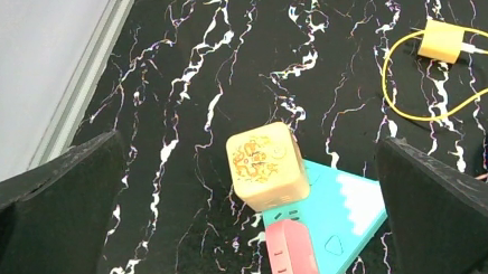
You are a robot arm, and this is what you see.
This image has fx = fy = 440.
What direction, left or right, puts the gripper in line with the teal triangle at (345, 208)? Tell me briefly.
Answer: Right, as far as I can tell.
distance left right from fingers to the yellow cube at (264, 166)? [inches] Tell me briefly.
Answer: Just about 0.3 inches right.
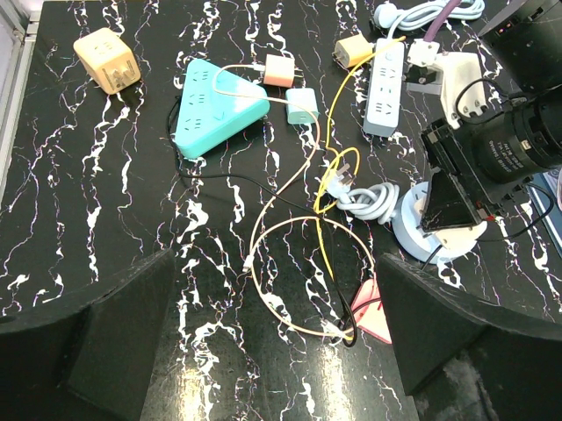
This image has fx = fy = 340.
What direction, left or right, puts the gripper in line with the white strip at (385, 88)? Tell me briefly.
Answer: Right, as far as I can tell.
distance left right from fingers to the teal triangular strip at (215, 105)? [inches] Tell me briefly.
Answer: Just about 3.4 inches left.
